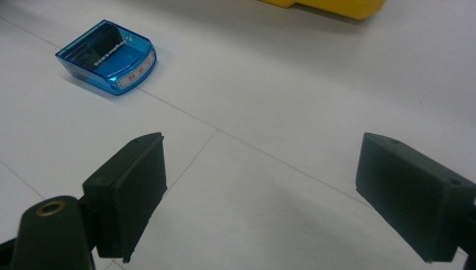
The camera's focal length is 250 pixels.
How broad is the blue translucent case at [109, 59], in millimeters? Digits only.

62

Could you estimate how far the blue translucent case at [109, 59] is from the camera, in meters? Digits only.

0.188

